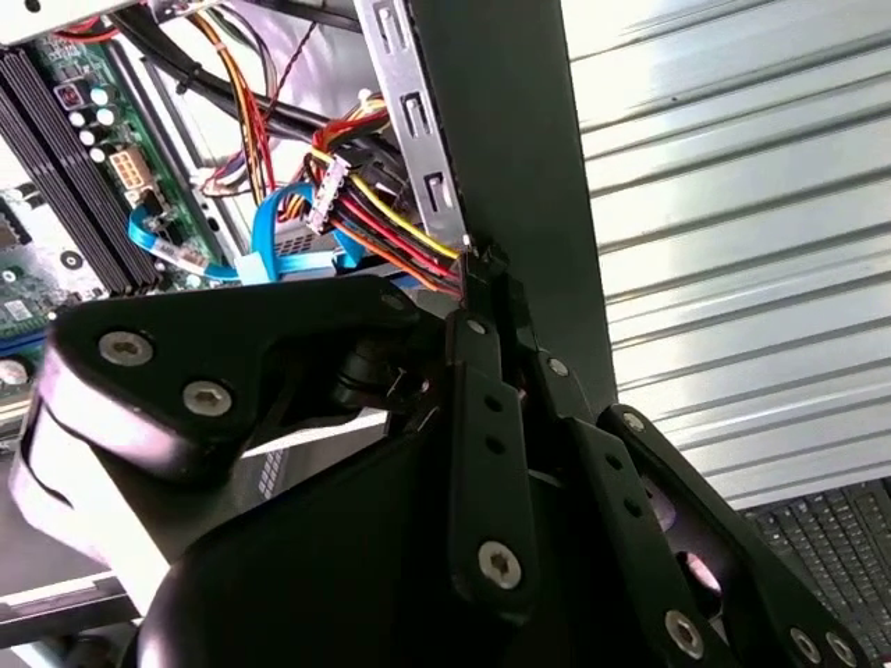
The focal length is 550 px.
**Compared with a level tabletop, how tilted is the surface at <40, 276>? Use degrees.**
2 deg.

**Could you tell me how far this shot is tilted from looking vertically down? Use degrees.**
32 deg.

